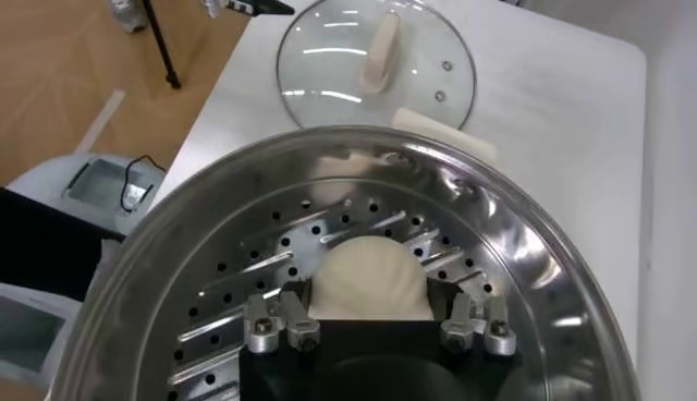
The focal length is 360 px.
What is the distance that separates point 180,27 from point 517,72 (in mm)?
1386

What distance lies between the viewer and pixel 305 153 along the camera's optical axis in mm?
239

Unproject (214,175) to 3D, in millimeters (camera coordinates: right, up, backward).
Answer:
(-81, 17, -211)

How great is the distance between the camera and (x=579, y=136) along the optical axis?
1.676 feet

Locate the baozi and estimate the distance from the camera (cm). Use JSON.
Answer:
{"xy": [367, 280], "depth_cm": 23.6}

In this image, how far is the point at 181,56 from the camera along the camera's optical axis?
1383mm

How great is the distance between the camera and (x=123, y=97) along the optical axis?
1.309m

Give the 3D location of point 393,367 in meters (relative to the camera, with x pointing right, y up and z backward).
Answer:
(0.015, -0.060, -0.133)

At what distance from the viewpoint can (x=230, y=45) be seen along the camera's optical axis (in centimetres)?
141.8

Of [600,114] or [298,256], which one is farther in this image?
[600,114]

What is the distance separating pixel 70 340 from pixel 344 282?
14.8cm

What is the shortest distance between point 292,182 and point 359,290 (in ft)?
0.329

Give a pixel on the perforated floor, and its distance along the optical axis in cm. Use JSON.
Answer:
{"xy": [251, 272], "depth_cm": 26.3}

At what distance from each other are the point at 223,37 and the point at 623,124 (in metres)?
1.393

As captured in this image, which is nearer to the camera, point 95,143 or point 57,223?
point 57,223

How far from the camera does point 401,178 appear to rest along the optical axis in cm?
27.8

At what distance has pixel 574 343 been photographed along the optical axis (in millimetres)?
218

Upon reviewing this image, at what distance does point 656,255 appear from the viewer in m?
0.449

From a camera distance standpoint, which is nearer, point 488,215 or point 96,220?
point 488,215
